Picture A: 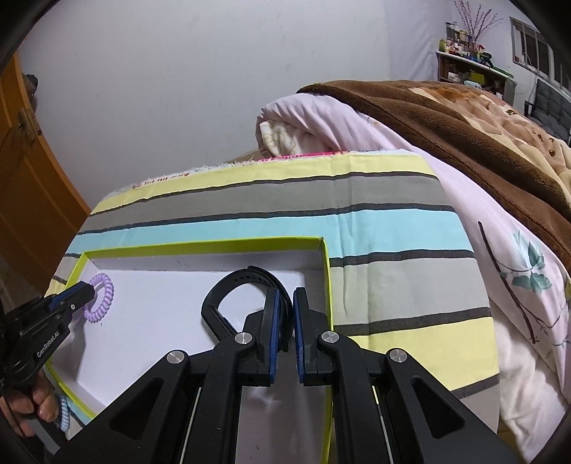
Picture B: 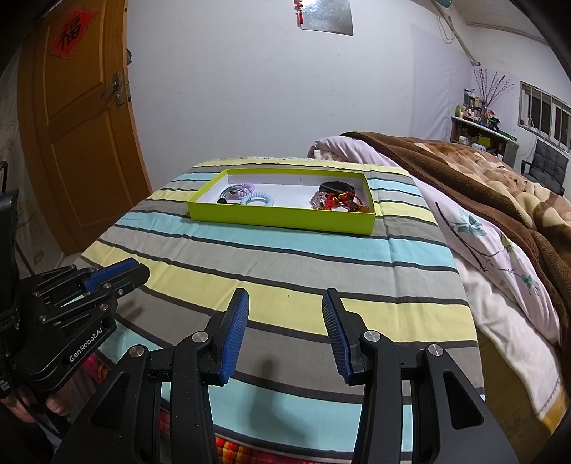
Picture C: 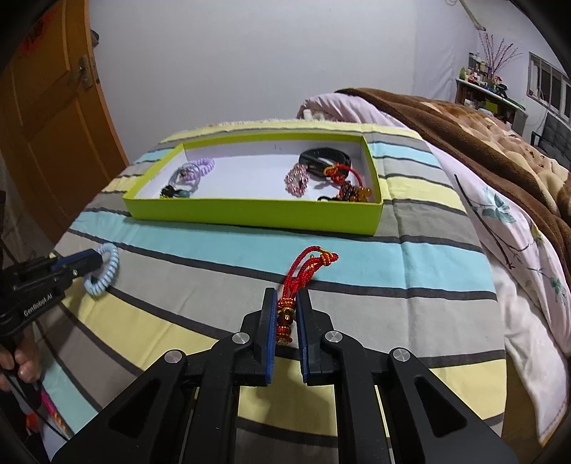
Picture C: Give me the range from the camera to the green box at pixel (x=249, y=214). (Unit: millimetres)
About 187mm from the camera.
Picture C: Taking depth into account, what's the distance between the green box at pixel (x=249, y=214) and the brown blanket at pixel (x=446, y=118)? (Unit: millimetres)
~685mm
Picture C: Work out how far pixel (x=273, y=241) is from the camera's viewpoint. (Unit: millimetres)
Roughly 186mm.
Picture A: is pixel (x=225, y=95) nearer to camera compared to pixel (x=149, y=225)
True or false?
False.
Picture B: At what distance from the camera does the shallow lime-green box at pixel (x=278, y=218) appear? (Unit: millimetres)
That's 299mm.
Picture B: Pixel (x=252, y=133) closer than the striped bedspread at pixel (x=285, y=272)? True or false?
False.
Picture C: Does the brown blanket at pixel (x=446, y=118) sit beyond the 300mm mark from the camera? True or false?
True.
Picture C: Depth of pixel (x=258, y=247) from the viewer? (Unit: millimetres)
About 184mm from the camera.
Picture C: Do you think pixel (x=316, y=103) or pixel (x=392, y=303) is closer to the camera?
Pretty sure it's pixel (x=392, y=303).
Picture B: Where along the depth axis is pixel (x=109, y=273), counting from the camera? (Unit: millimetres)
Roughly 137mm from the viewpoint.
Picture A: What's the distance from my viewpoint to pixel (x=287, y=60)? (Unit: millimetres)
About 897mm from the camera.
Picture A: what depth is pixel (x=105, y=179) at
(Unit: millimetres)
It's 932mm away.
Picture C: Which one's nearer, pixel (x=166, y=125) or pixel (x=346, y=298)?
Should be pixel (x=346, y=298).
